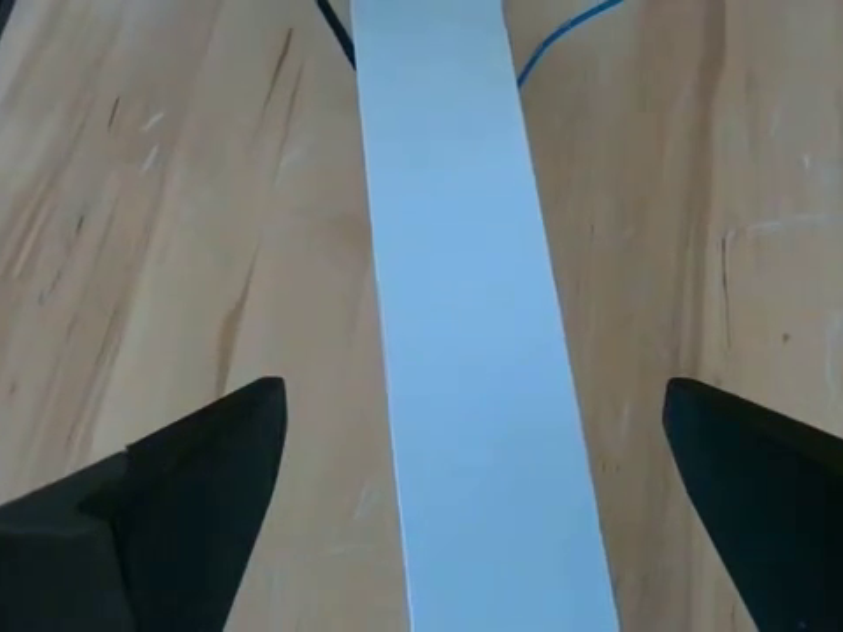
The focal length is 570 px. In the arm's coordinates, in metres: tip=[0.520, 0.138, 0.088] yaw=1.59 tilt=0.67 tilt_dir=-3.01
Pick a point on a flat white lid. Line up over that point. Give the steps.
Flat white lid: at (473, 351)
Going straight down, the gripper lands at: (485, 433)
Gap right in the image ≈ -0.003 m
Gap up in the image ≈ 0.021 m
Image right, in the arm's axes = (cos(yaw), sin(yaw)) = (cos(1.59), sin(1.59)) = (-0.019, 1.000)
Image up, in the arm's axes = (-sin(yaw), cos(yaw)) = (-1.000, -0.019)
Move = gap right · image right + gap up · image up = -0.003 · (-0.019, 1.000) + 0.021 · (-1.000, -0.019) = (-0.021, -0.003) m
Goal = tip + move = (0.520, 0.138) + (-0.021, -0.003) = (0.499, 0.135) m
Length of the move = √((-0.021)² + (-0.003)²) = 0.021 m
Already lined up (within 0.02 m)? 0.021 ≥ 0.02, so no
